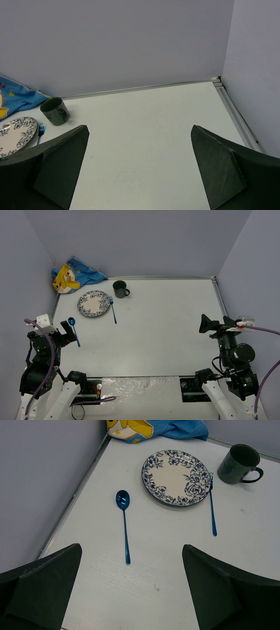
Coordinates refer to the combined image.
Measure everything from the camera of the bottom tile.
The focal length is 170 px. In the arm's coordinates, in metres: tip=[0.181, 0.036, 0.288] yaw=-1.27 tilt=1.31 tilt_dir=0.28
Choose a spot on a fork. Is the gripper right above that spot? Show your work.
Fork: at (213, 516)
Going straight down, the gripper lands at: (126, 584)
Error right in the picture ≈ 0.246 m
Error up in the picture ≈ 0.192 m
Picture right, in the arm's axes = (cos(yaw), sin(yaw)) = (cos(-1.27), sin(-1.27)) = (0.296, -0.955)
Picture up, in the arm's axes = (-sin(yaw), cos(yaw)) = (0.955, 0.296)
Move = error right × picture right + error up × picture up = 0.246 × (0.296, -0.955) + 0.192 × (0.955, 0.296) = (0.256, -0.178) m
New position = tip + move = (0.181, 0.036) + (0.256, -0.178) = (0.437, -0.142) m
Length of the move = √(0.256² + (-0.178)²) = 0.312 m
Lined up (within 0.02 m)? 0.312 ≥ 0.02, so no
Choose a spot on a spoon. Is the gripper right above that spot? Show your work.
Spoon: at (122, 500)
Going straight down, the gripper lands at: (126, 584)
Error right in the picture ≈ -0.018 m
Error up in the picture ≈ 0.220 m
Picture right, in the arm's axes = (cos(yaw), sin(yaw)) = (cos(-1.27), sin(-1.27)) = (0.296, -0.955)
Picture up, in the arm's axes = (-sin(yaw), cos(yaw)) = (0.955, 0.296)
Move = error right × picture right + error up × picture up = -0.018 × (0.296, -0.955) + 0.220 × (0.955, 0.296) = (0.205, 0.082) m
New position = tip + move = (0.181, 0.036) + (0.205, 0.082) = (0.386, 0.118) m
Length of the move = √(0.205² + 0.082²) = 0.221 m
Lined up (within 0.02 m)? 0.221 ≥ 0.02, so no
